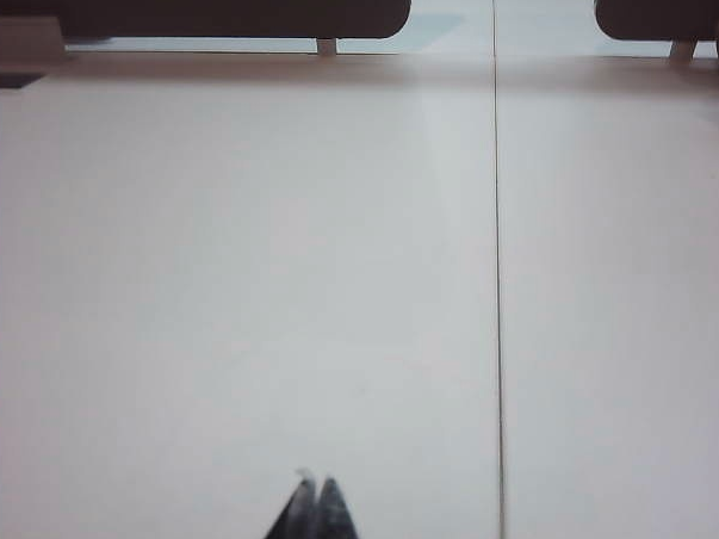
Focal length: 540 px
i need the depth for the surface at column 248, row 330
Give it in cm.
28.6 cm
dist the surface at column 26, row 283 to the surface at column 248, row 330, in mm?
147 mm
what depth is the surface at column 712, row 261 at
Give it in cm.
31.4 cm
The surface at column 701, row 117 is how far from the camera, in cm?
47.3 cm
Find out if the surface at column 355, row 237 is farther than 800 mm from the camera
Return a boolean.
False
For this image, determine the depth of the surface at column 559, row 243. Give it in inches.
13.2 in
